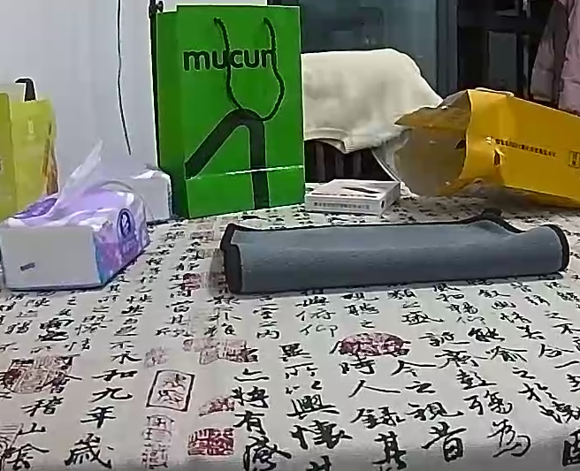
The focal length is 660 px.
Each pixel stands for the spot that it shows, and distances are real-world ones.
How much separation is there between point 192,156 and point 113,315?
369 millimetres

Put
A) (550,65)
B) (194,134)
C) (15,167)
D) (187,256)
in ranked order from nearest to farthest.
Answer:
(187,256), (15,167), (194,134), (550,65)

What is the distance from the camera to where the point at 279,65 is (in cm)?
84.4

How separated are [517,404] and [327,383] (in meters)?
0.106

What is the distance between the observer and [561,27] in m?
2.969

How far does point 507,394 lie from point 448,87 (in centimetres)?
220.6

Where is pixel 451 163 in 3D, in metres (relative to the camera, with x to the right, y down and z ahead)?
(0.186, -0.088, 0.758)

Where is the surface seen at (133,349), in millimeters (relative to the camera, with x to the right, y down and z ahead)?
(-102, 72, 417)

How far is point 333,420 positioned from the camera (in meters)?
0.318

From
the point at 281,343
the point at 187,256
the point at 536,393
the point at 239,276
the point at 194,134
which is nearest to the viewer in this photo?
the point at 536,393

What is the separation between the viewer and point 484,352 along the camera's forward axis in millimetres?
395

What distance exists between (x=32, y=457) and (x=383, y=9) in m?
2.357

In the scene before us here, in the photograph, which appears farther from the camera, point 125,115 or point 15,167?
point 125,115

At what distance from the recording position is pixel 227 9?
803 mm

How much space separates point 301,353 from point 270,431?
94mm

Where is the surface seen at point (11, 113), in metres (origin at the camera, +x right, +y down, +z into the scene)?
(-0.325, -0.156, 0.728)

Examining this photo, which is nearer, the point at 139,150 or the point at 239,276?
the point at 239,276

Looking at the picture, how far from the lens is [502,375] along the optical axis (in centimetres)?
36.3

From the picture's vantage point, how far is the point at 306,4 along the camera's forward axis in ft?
7.746

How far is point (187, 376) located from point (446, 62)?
7.350 feet

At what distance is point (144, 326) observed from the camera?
0.454m

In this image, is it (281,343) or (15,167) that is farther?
(15,167)

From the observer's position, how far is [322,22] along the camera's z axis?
7.829 feet
